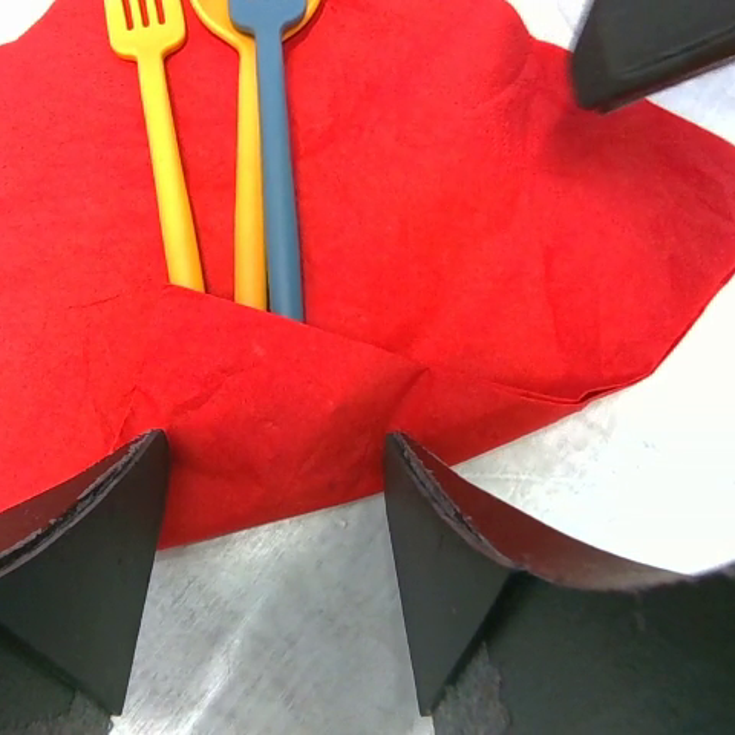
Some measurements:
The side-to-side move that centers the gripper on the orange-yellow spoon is 1.8 cm to the left.
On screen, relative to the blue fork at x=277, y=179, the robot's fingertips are lower.
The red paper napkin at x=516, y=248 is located 8.3 cm from the end effector's fingertips.
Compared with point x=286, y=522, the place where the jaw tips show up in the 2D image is higher.
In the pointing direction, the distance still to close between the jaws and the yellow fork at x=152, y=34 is 10.6 cm.
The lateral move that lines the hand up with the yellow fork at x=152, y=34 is 3.9 cm to the left.
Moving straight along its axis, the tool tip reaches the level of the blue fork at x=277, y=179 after 5.9 cm.
